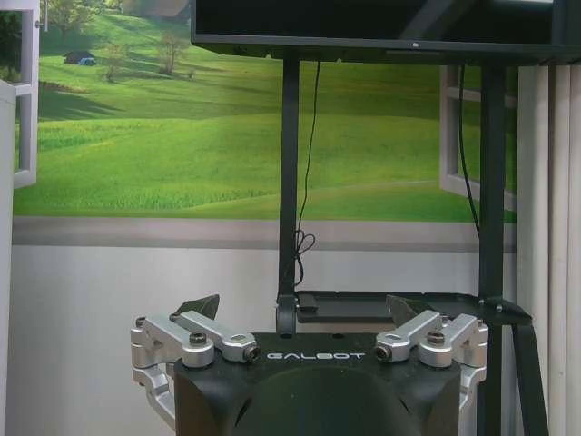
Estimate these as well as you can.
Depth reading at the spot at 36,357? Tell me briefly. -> It's about 100.7 centimeters away.
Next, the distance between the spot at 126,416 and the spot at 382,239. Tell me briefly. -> My estimate is 88.4 centimeters.
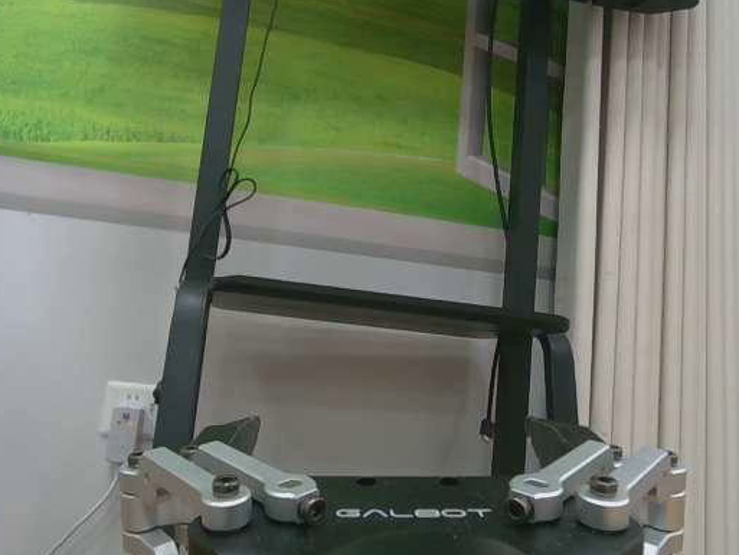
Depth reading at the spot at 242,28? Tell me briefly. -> It's about 85.0 centimeters away.
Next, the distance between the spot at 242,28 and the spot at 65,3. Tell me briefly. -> My estimate is 33.2 centimeters.
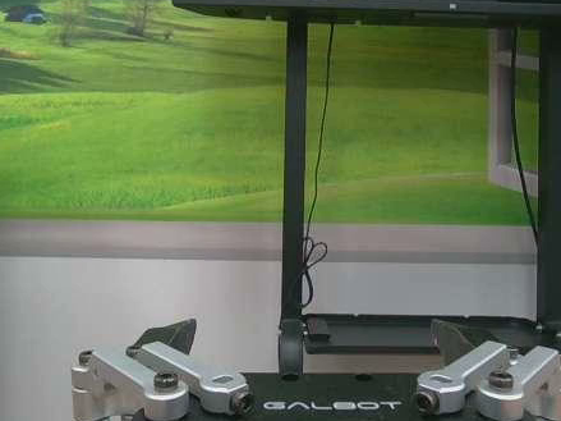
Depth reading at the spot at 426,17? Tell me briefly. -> It's about 87.3 centimeters away.
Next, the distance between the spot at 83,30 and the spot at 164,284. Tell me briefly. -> My estimate is 59.2 centimeters.
